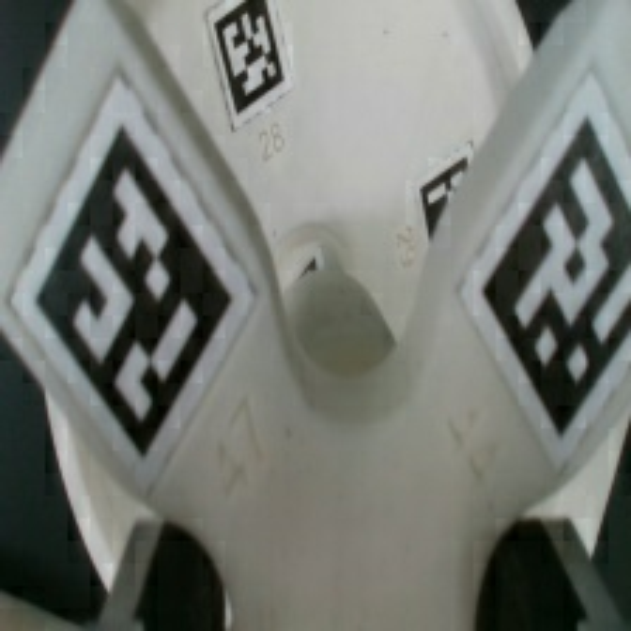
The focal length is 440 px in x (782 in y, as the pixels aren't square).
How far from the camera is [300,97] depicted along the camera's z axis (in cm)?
17.1

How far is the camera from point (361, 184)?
17.8 cm

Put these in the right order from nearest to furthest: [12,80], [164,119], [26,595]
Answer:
[164,119] → [12,80] → [26,595]

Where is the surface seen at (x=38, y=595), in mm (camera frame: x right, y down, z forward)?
(-120, 68, 189)

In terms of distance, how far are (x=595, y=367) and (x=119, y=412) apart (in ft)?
0.225

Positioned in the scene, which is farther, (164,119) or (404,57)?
(404,57)

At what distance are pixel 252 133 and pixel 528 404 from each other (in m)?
0.128

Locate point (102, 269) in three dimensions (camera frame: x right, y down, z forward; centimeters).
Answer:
(-2.9, -0.3, 5.9)

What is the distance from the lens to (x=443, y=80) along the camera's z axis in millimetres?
174

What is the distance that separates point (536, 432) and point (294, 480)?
3.7cm

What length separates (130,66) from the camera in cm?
5.4

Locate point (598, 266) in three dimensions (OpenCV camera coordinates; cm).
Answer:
(3.9, -0.3, 6.2)

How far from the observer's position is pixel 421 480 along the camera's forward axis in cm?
7.0

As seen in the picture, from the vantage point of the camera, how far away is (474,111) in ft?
0.577

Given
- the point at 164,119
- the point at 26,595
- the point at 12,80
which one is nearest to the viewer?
the point at 164,119

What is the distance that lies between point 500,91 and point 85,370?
6.19 inches

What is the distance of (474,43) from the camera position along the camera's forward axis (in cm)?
16.9

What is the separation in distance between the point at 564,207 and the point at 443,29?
0.406 feet

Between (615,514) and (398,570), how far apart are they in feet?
0.638

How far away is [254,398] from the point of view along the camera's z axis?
6.5 cm

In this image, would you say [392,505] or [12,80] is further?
[12,80]

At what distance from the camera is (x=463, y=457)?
2.71 inches
